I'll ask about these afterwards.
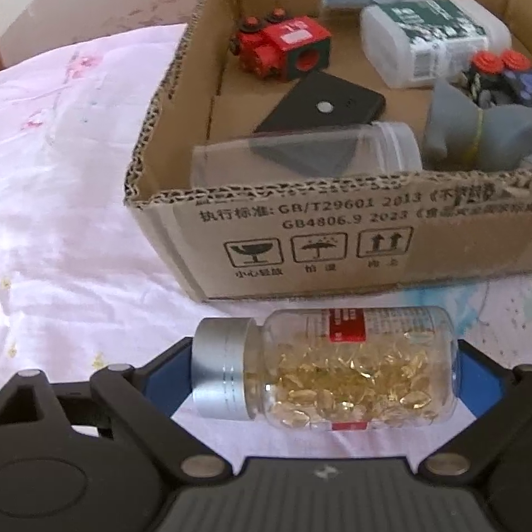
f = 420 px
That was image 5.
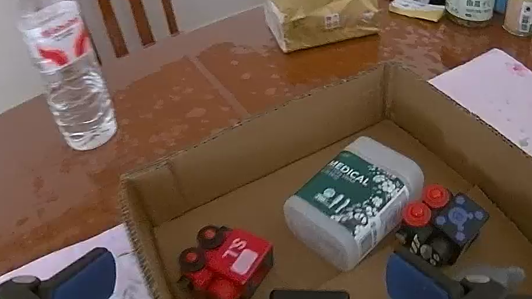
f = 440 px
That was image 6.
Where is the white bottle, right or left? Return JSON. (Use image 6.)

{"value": "left"}

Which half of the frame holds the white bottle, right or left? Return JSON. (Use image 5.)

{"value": "right"}

